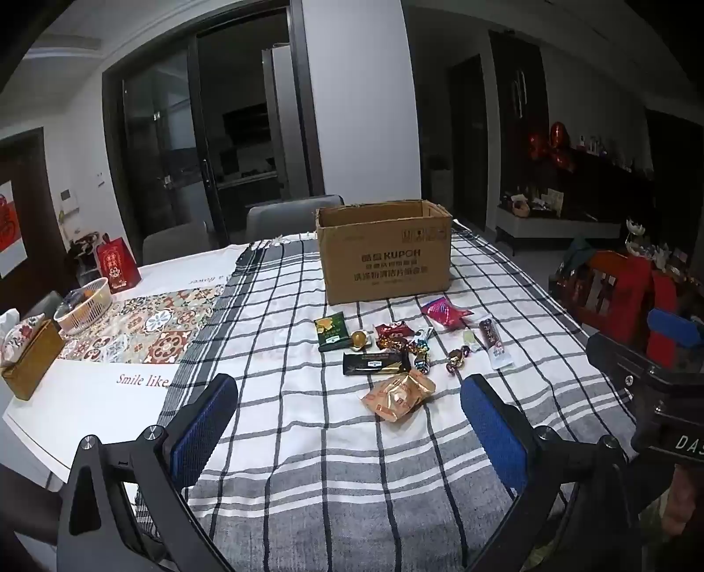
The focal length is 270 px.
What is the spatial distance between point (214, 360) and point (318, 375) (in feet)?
0.61

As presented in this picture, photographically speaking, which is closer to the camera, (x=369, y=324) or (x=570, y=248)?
(x=369, y=324)

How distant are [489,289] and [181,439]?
553 mm

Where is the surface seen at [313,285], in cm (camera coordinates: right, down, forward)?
(-7.7, -2.9, 58.0)

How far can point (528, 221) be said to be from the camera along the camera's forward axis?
6.597ft

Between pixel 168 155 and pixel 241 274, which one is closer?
pixel 241 274

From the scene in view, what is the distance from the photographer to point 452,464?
230 mm

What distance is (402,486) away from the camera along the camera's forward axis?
220 millimetres

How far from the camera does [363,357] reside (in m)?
0.37

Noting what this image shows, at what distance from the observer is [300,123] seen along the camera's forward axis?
136.0 centimetres

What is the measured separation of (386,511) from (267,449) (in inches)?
5.92

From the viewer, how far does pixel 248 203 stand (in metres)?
3.34

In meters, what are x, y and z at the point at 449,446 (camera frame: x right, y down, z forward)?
(0.110, 0.160, 0.249)

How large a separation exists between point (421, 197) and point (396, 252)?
1.31 meters

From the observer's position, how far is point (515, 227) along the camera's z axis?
207.8cm

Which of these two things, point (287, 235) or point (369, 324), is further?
point (287, 235)

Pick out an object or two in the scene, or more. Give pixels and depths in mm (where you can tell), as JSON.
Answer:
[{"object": "snacks", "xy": [394, 357], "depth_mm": 366}, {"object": "counter", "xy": [79, 408]}, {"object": "open cardboard box", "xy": [387, 260], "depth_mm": 460}]

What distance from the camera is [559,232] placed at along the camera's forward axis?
2.06 meters
